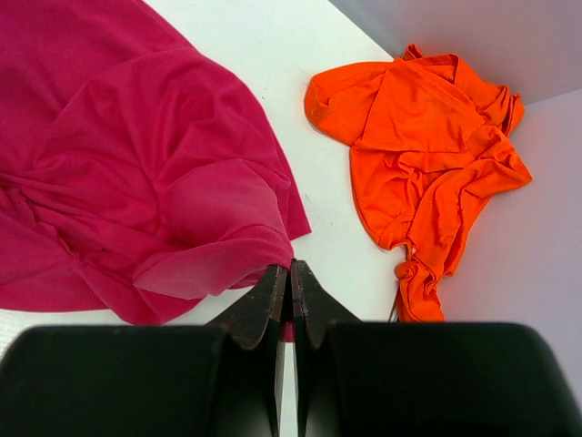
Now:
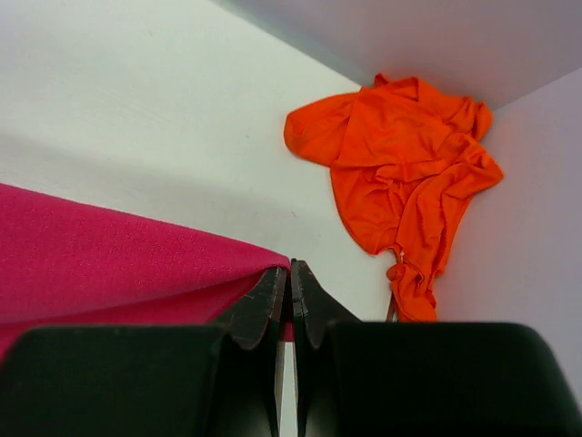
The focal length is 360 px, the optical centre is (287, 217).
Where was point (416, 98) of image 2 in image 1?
[452, 80]
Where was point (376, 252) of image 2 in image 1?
[389, 247]
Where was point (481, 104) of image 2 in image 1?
[516, 96]
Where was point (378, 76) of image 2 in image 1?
[411, 47]
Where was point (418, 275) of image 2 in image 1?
[430, 275]
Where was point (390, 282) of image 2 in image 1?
[398, 280]
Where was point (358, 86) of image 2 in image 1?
[389, 56]
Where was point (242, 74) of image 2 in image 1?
[263, 19]
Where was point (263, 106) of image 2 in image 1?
[284, 64]
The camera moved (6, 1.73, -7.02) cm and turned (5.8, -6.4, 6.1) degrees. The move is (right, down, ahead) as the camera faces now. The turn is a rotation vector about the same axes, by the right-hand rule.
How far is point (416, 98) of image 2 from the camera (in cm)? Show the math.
In image 1: (452, 80)
Lens distortion: small
Corrected for the turn = (452, 80) rotated by (-5.8, 6.4, -6.1) degrees = (482, 95)
Shift in x = 482 - 416 = 66 px
Pixels from centre = 482 - 287 = 195 px
Depth = (focal length · move right - pixels from centre · move ahead) / shift = (360 · 6 - 195 · (-7.02)) / 66 = (2160 - (-1368.9)) / 66 = 3528.9 / 66 = 53.5 cm
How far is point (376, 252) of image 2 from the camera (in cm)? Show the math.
In image 1: (389, 247)
Lens distortion: small
Corrected for the turn = (389, 247) rotated by (-5.8, 6.4, -6.1) degrees = (440, 272)
Shift in x = 440 - 376 = 64 px
Pixels from centre = 440 - 287 = 153 px
Depth = (focal length · move right - pixels from centre · move ahead) / shift = (360 · 6 - 153 · (-7.02)) / 64 = (2160 - (-1074.06)) / 64 = 3234.06 / 64 = 50.5 cm
